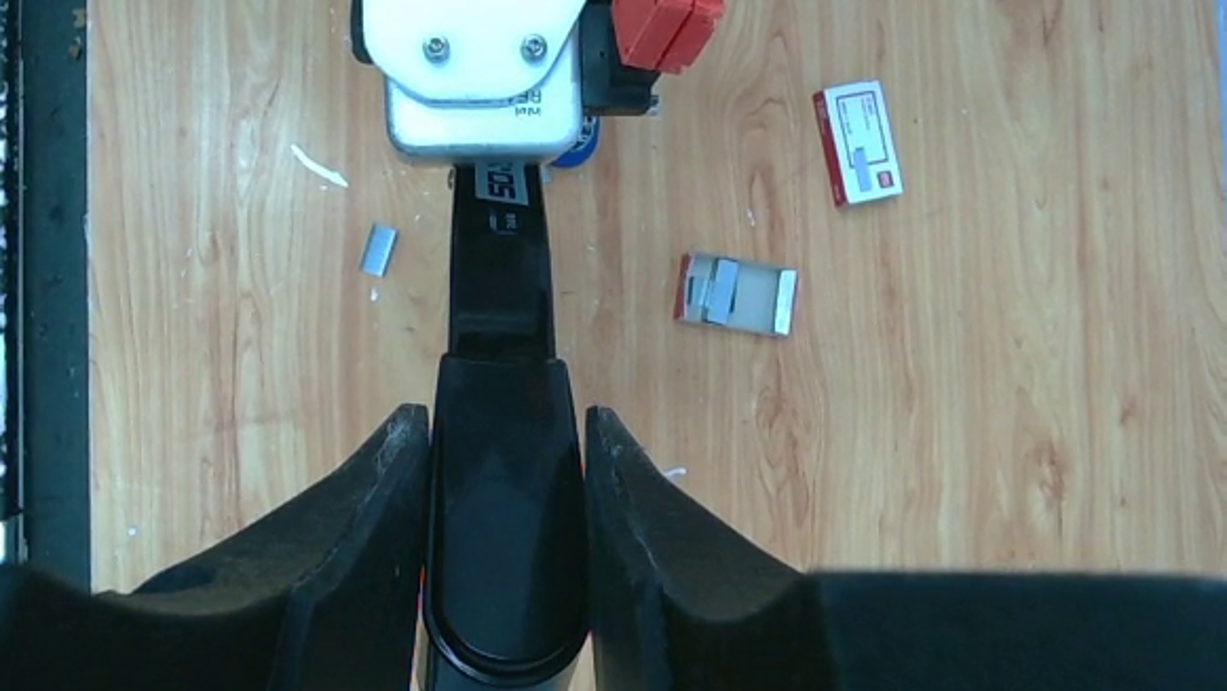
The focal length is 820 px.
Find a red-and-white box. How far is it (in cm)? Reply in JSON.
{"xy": [858, 153], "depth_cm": 48.1}
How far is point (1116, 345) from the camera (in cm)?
53.0
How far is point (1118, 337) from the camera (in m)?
0.531
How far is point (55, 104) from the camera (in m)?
0.405
